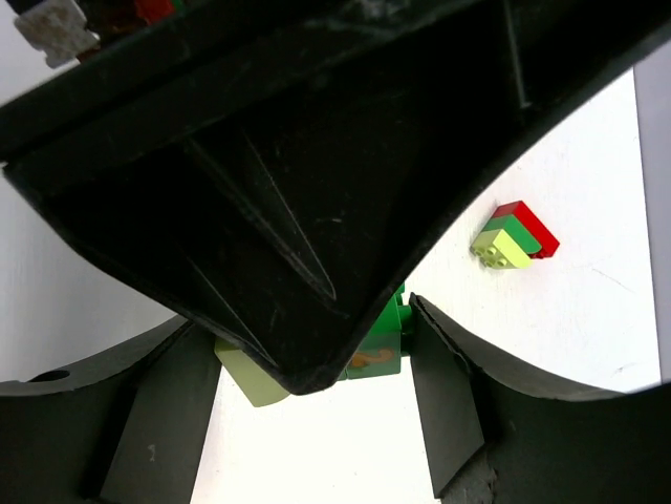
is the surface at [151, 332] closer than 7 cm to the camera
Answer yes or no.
no
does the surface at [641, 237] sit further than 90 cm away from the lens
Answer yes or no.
no
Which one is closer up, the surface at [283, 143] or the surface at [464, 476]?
the surface at [283, 143]
